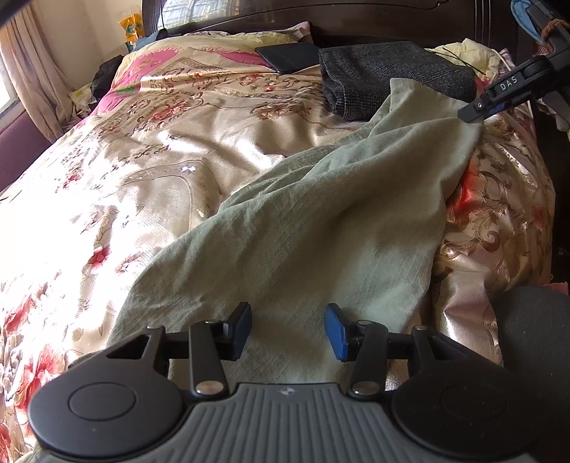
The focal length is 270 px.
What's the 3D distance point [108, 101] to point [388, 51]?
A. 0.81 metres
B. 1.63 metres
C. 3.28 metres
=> A
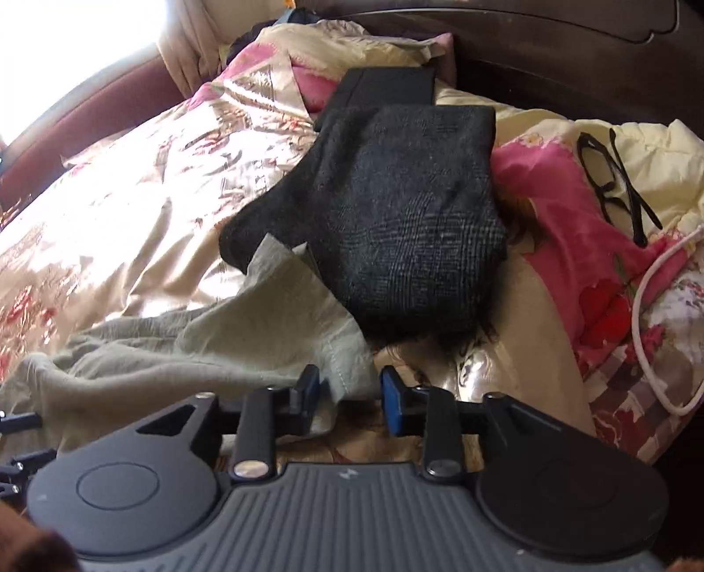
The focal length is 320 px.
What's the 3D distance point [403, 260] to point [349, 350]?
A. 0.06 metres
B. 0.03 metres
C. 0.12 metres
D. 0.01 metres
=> A
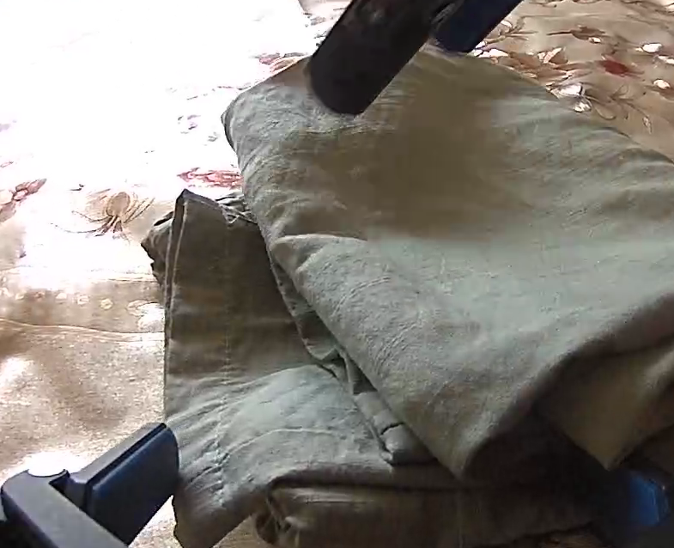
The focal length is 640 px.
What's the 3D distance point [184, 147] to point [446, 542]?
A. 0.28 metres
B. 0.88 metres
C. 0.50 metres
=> A
